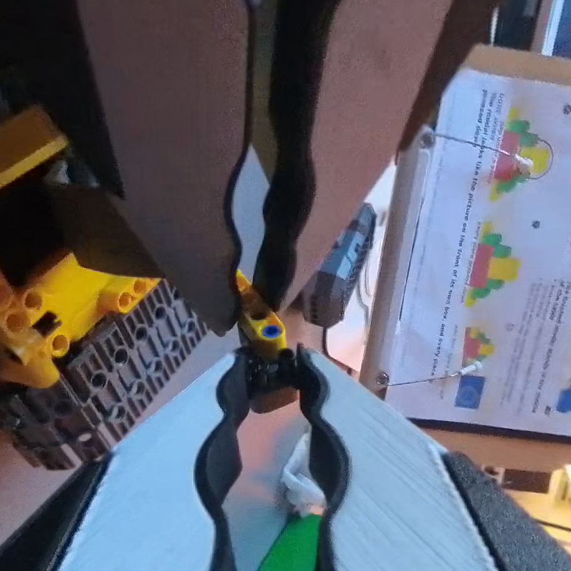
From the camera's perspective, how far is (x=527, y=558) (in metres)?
0.068

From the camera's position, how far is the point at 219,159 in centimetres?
10.4

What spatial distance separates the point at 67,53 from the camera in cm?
8.4

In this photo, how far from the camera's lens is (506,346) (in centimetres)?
45.5

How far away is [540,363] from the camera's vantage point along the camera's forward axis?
45.6 centimetres

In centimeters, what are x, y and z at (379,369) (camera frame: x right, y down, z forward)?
(8.3, 7.9, 43.1)

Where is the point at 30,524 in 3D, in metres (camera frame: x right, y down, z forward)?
(-0.041, 0.039, 0.073)

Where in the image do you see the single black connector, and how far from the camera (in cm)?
[263, 375], 13.2 cm

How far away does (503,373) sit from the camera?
17.90 inches

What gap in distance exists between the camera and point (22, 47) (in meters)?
0.082

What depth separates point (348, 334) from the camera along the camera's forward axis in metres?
0.552
